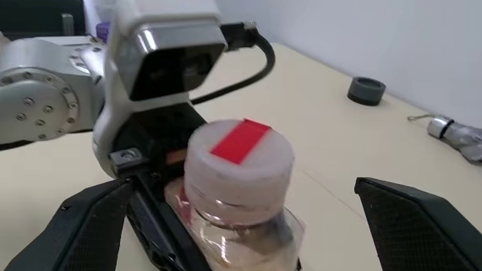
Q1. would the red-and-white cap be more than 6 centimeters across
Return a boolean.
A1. False

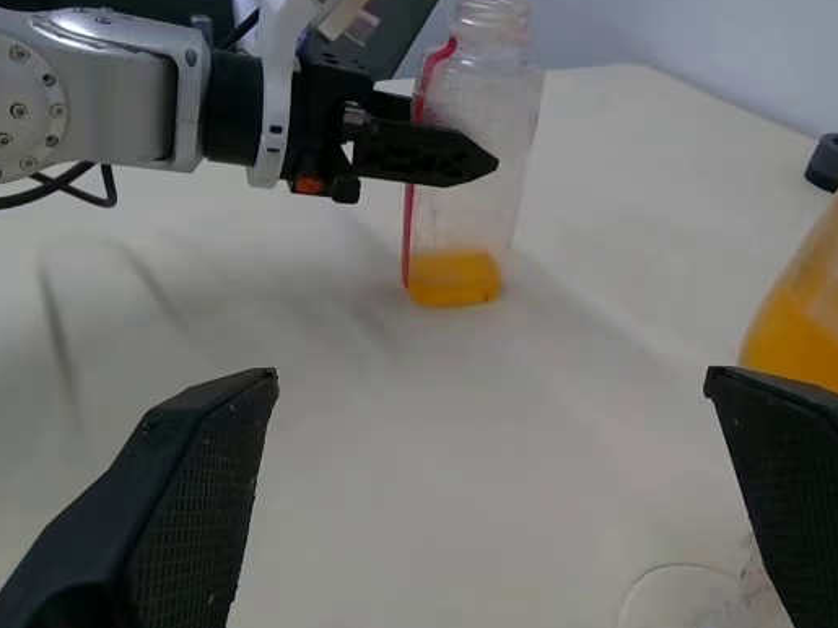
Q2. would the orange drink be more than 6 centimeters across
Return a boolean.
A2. False

